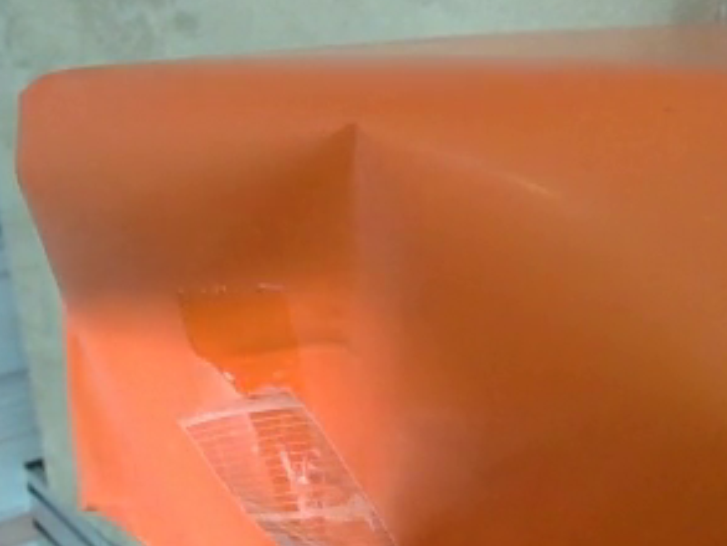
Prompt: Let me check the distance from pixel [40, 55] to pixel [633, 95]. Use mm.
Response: Around 516 millimetres.

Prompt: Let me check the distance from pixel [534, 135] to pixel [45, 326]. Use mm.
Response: Around 591 millimetres.

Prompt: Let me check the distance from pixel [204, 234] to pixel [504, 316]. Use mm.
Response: Around 38 millimetres.

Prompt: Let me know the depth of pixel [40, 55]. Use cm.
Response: Around 52.9 centimetres.

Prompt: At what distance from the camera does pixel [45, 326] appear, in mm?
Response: Around 615 millimetres.

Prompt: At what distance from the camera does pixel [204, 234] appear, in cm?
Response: Around 9.5 centimetres.

